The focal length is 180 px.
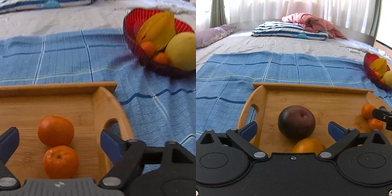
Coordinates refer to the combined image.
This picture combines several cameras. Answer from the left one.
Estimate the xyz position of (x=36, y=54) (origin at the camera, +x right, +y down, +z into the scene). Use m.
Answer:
(-0.145, -0.104, 0.400)

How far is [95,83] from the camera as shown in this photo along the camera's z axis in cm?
28.6

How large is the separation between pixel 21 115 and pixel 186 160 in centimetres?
22.9

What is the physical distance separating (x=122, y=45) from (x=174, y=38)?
0.15 meters

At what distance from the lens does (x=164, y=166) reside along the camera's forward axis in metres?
0.07

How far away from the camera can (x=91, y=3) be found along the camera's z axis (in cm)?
90.6

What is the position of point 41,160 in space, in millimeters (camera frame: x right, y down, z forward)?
(-64, 75, 194)

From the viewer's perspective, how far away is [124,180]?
63 millimetres

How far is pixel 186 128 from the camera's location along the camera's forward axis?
9.19 inches

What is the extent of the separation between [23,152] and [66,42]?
12.96 inches

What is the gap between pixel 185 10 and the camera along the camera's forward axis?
0.86 metres

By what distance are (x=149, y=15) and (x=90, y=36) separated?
17.3 centimetres

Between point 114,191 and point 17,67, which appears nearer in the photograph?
point 114,191

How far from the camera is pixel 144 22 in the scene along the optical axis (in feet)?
1.37

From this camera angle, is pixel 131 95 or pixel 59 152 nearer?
pixel 59 152

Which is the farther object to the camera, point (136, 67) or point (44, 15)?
point (44, 15)

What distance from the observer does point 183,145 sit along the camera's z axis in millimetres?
214
